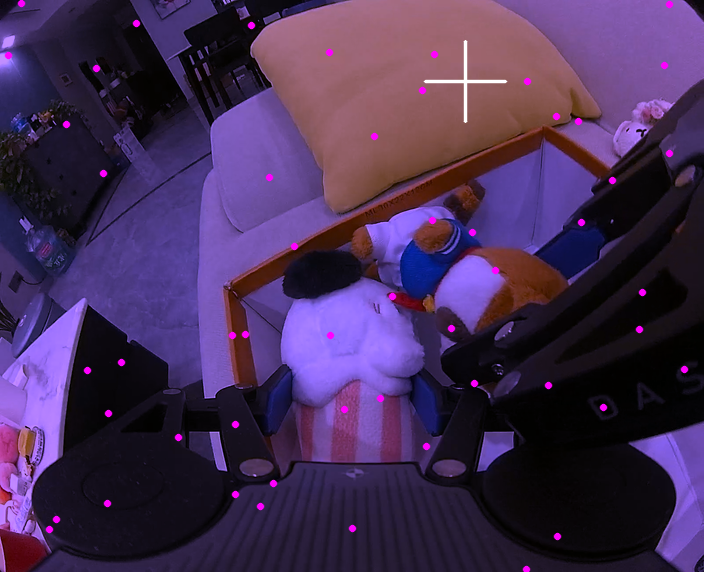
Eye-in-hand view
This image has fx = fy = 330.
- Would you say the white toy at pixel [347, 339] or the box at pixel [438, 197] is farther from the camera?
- The box
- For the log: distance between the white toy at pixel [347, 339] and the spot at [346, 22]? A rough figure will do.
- About 382 millimeters
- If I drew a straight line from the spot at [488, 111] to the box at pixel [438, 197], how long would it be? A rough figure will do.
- About 197 millimeters
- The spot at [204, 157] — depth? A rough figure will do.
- About 1419 millimeters
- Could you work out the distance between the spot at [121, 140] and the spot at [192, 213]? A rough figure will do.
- About 1699 millimeters
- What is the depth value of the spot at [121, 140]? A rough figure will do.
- About 1902 millimeters
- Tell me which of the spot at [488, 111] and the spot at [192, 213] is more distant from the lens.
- The spot at [192, 213]
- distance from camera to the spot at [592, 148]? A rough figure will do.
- About 278 millimeters
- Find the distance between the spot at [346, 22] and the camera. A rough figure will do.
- About 293 millimeters
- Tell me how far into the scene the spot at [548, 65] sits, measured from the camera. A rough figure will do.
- About 270 millimeters
